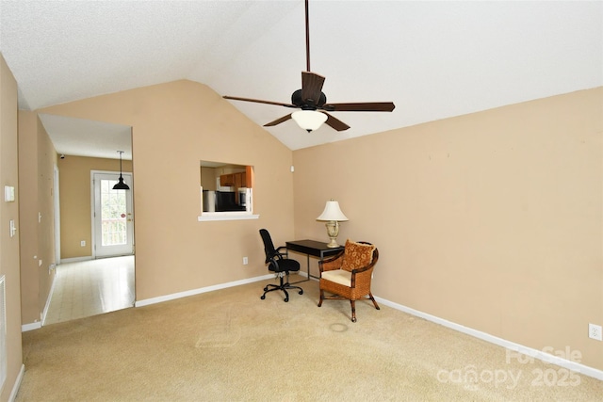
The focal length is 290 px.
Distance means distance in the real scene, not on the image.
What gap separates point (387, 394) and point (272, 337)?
1.28m

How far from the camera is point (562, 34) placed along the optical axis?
6.67 ft

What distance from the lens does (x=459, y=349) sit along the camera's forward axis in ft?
9.07

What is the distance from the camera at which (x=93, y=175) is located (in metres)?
7.02

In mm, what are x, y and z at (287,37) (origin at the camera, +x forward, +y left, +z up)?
(3033, 141, 1686)

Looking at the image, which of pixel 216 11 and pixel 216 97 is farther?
pixel 216 97

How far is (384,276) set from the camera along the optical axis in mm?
3945

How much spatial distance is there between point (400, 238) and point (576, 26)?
2.49 metres

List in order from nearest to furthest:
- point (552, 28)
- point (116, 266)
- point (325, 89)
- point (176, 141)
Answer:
point (552, 28) < point (325, 89) < point (176, 141) < point (116, 266)

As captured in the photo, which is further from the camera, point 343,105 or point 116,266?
point 116,266

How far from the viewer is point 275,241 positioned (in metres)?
5.35

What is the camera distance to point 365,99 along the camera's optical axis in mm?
3428

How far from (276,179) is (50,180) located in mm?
3632

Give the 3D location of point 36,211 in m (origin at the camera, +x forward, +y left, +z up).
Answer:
(3.29, 2.96, -0.12)

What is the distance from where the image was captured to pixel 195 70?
12.9 feet

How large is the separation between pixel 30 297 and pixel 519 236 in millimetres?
5110

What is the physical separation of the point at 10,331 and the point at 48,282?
2.74 meters

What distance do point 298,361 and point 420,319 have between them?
5.49 ft

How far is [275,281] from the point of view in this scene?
506 centimetres

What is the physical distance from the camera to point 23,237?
10.7 feet

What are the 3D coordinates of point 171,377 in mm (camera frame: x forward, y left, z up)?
(2381, 1054, -1422)

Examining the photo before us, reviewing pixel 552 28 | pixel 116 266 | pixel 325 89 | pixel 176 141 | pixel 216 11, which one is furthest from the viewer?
pixel 116 266

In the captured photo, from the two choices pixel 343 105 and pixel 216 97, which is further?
pixel 216 97
